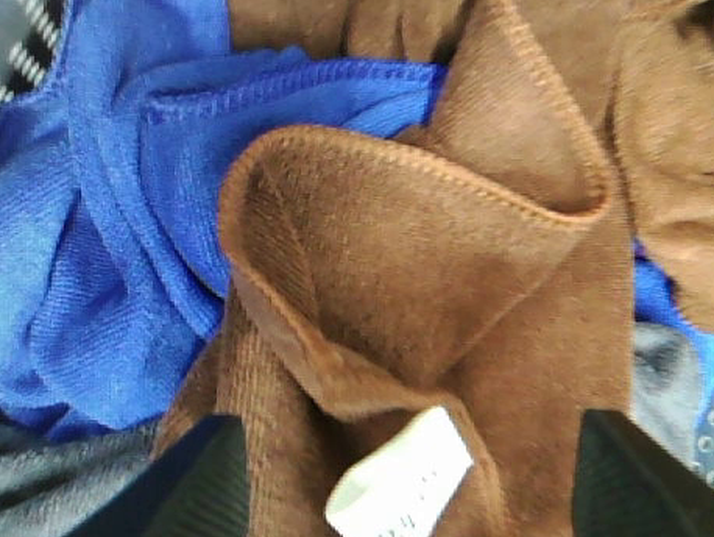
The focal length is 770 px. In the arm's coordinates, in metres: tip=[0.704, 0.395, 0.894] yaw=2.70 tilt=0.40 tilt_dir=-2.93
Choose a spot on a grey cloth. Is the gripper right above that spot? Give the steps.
Grey cloth: pixel (7, 472)
Going straight down, the gripper lands at: (348, 401)
Error right in the image ≈ -0.068 m
Error up in the image ≈ -0.024 m
Image right, in the arm's axes = (cos(yaw), sin(yaw)) = (cos(2.70), sin(2.70)) = (-0.904, 0.427)
Image up, in the arm's axes = (-sin(yaw), cos(yaw)) = (-0.427, -0.904)
Move = error right · image right + error up · image up = -0.068 · (-0.904, 0.427) + (-0.024) · (-0.427, -0.904) = (0.072, -0.007) m
Target = tip + move = (0.704, 0.395) + (0.072, -0.007) = (0.776, 0.388) m
Distance to move = √(0.072² + (-0.007)²) = 0.072 m
Lined up (within 0.02 m)? 0.072 ≥ 0.02, so no
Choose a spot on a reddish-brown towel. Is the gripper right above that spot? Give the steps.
Reddish-brown towel: pixel (459, 255)
Going straight down, the gripper lands at: (348, 401)
Error right in the image ≈ 0.038 m
Error up in the image ≈ 0.025 m
Image right, in the arm's axes = (cos(yaw), sin(yaw)) = (cos(2.70), sin(2.70)) = (-0.904, 0.427)
Image up, in the arm's axes = (-sin(yaw), cos(yaw)) = (-0.427, -0.904)
Move = error right · image right + error up · image up = 0.038 · (-0.904, 0.427) + 0.025 · (-0.427, -0.904) = (-0.045, -0.006) m
Target = tip + move = (0.704, 0.395) + (-0.045, -0.006) = (0.659, 0.389) m
Distance to move = √((-0.045)² + (-0.006)²) = 0.045 m
Lined up (within 0.02 m)? 0.045 ≥ 0.02, so no
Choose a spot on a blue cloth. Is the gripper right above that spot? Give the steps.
Blue cloth: pixel (86, 239)
Going straight down, the gripper lands at: (348, 401)
Error right in the image ≈ -0.051 m
Error up in the image ≈ 0.028 m
Image right, in the arm's axes = (cos(yaw), sin(yaw)) = (cos(2.70), sin(2.70)) = (-0.904, 0.427)
Image up, in the arm's axes = (-sin(yaw), cos(yaw)) = (-0.427, -0.904)
Move = error right · image right + error up · image up = -0.051 · (-0.904, 0.427) + 0.028 · (-0.427, -0.904) = (0.034, -0.047) m
Target = tip + move = (0.704, 0.395) + (0.034, -0.047) = (0.738, 0.348) m
Distance to move = √(0.034² + (-0.047)²) = 0.058 m
Lined up (within 0.02 m)? 0.058 ≥ 0.02, so no
